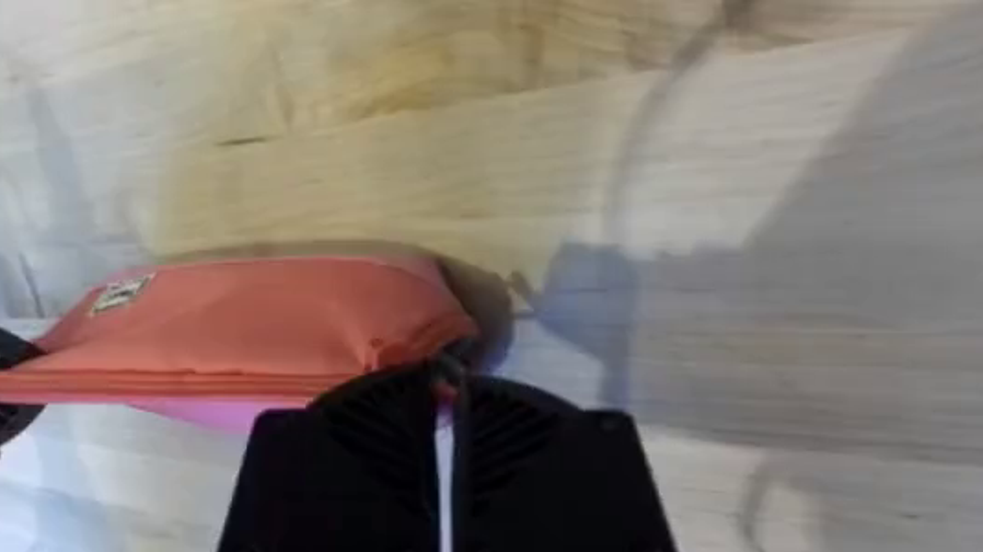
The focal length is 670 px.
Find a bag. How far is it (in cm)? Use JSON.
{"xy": [249, 322], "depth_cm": 25.9}
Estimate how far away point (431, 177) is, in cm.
28.1
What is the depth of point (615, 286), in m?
0.26
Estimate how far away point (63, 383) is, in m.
0.26
